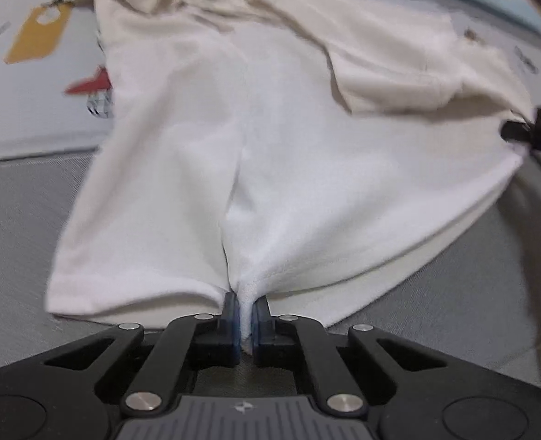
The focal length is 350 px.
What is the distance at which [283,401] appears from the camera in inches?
2.42

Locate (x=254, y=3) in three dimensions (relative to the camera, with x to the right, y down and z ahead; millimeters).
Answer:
(-12, -201, 275)

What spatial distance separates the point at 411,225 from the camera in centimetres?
20.2

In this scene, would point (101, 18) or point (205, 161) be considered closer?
point (205, 161)

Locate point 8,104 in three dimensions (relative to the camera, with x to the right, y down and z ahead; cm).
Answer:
(-22.1, -9.9, 21.8)

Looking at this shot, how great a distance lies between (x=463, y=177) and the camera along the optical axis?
0.235 meters

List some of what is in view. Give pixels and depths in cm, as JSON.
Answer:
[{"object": "white T-shirt", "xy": [279, 150], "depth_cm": 20.3}]

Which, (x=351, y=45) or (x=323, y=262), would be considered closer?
(x=323, y=262)

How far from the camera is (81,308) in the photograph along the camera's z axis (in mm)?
154

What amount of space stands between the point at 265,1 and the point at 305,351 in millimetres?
301

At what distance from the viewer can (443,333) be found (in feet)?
0.653

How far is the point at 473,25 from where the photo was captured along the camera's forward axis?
1.424 ft

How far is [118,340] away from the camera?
8.1cm

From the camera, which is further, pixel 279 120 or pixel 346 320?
pixel 279 120

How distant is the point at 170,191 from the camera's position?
180 millimetres

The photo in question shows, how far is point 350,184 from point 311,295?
2.75 inches

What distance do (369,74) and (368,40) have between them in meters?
0.057

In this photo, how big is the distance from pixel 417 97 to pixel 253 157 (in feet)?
0.476
